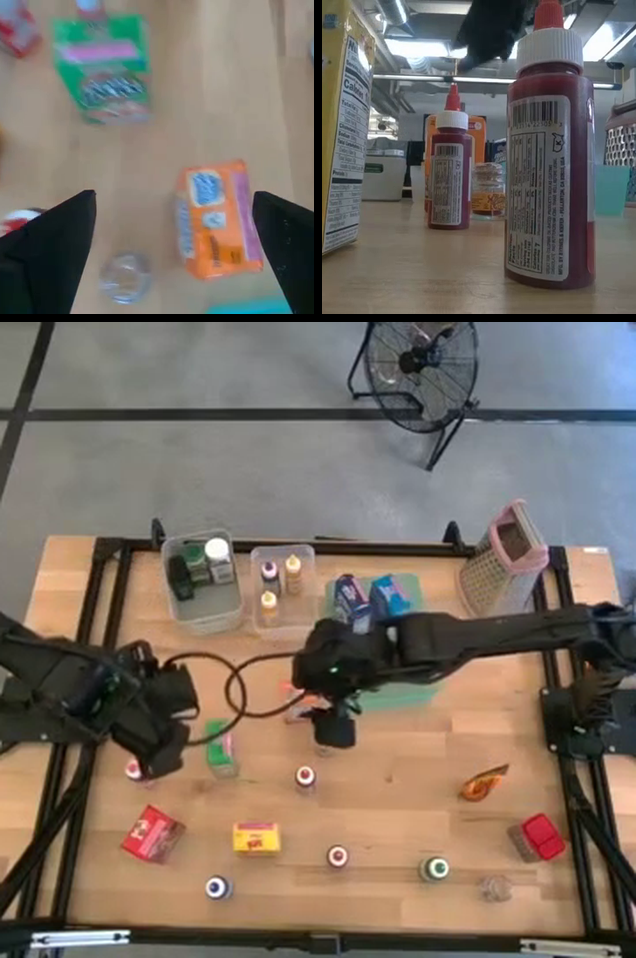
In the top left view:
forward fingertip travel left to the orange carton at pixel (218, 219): 0.052 m.
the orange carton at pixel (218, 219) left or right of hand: Right.
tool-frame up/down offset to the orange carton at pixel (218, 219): Down: 0.041 m.
